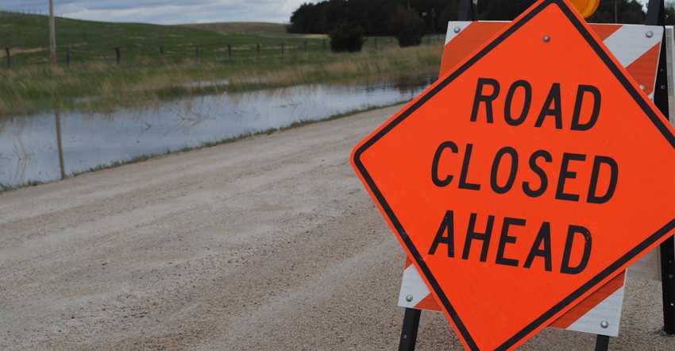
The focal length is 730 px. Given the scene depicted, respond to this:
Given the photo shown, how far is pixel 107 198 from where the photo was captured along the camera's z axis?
756 centimetres

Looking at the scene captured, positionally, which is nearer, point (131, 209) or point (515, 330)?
point (515, 330)

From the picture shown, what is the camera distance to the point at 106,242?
19.1ft

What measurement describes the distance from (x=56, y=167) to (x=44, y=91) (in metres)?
13.1

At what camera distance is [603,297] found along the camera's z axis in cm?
245

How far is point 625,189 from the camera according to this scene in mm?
2434

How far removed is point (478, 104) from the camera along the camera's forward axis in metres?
2.62

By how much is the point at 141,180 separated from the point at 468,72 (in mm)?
6549

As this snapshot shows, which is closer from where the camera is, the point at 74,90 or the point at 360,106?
the point at 360,106

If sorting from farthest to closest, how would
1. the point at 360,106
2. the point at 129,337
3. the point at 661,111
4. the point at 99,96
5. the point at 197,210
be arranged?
the point at 99,96 > the point at 360,106 > the point at 197,210 > the point at 129,337 > the point at 661,111

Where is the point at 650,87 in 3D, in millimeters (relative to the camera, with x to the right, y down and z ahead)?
(1120, -314, 2619)

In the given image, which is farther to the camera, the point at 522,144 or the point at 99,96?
the point at 99,96

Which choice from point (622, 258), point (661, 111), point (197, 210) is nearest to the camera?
point (622, 258)

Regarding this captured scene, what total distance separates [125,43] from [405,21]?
2775cm

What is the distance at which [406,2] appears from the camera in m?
76.7

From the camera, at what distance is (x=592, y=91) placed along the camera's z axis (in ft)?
8.16

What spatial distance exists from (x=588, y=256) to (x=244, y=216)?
434 cm

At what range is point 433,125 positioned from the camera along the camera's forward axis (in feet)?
8.78

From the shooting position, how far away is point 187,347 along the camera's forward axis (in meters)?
3.72

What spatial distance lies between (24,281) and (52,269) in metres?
0.25

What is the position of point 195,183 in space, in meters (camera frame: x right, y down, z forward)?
(-1.56, 0.08, 8.08)

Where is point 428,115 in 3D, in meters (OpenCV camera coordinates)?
(0.33, -0.22, 2.69)

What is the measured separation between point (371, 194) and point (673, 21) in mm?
4530
